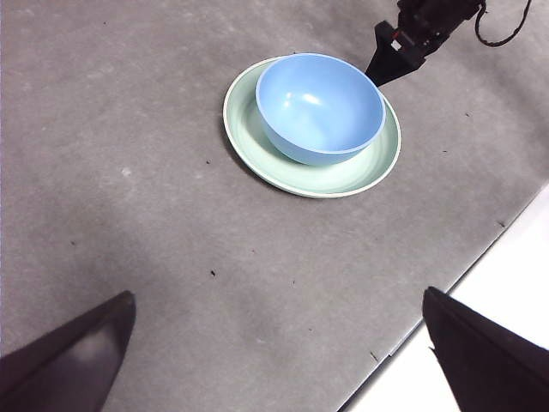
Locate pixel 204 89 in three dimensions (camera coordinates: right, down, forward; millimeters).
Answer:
(-90, -137, 458)

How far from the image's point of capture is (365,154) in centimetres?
44.4

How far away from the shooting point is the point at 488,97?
540 millimetres

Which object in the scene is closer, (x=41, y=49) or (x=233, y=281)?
(x=233, y=281)

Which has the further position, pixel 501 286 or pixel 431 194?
pixel 431 194

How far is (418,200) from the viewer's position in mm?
433

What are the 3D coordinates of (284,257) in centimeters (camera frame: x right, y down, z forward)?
(0.3, 4.9, 37.0)

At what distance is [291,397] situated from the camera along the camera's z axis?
31.4 centimetres

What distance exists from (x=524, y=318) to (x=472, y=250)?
7.9 centimetres

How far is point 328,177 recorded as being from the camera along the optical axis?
1.372ft

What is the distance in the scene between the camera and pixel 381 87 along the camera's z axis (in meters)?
0.52

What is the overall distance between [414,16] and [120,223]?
0.36 meters

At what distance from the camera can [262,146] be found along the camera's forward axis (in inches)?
16.66

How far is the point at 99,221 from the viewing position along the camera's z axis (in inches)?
14.04

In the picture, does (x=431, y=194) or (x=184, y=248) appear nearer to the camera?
(x=184, y=248)

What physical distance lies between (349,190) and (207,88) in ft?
0.68

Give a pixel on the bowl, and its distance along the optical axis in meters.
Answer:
(319, 104), 0.459 meters

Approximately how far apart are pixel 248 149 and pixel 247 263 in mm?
125
